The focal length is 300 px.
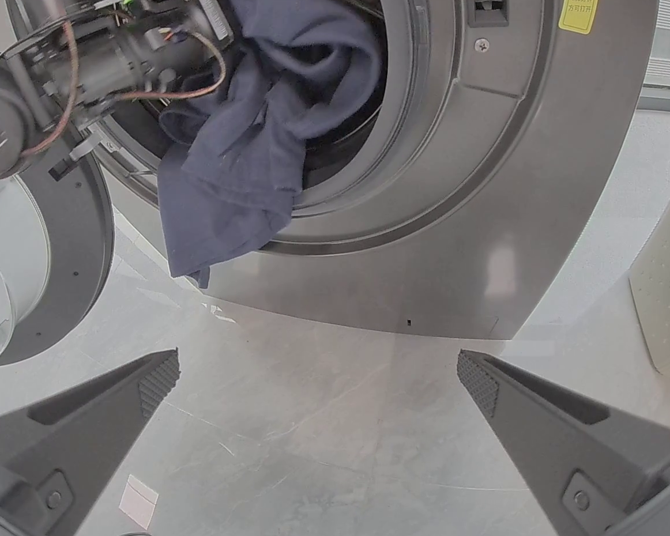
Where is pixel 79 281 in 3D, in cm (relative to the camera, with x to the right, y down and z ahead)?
(-33.1, 3.4, 31.6)

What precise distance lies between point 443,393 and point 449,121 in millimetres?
408

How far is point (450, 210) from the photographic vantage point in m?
0.23

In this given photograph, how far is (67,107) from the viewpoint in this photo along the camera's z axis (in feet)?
0.43

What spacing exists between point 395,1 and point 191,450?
0.65 meters

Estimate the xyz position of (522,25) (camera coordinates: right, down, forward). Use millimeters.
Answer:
(99, -115, 105)

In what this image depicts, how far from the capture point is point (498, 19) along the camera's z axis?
0.352ft

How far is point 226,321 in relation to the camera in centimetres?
60.5

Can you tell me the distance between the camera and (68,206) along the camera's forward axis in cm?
25.8

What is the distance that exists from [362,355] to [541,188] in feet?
1.29

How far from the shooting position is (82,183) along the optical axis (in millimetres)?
256

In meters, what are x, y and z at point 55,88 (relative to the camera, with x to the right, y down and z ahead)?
(-0.179, -0.105, 0.119)

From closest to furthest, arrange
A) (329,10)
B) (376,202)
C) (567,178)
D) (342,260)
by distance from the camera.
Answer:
(329,10) → (567,178) → (376,202) → (342,260)

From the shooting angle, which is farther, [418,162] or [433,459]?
[433,459]

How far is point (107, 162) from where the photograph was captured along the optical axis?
28.9 cm

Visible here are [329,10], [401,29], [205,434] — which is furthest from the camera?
[205,434]

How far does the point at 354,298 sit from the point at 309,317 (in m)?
0.16

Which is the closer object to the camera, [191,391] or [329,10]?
[329,10]

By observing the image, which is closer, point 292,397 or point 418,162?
point 418,162

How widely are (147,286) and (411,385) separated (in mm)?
666

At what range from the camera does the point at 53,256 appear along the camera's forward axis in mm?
275

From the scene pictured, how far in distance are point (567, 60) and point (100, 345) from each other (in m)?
0.94

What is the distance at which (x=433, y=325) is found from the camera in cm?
44.1
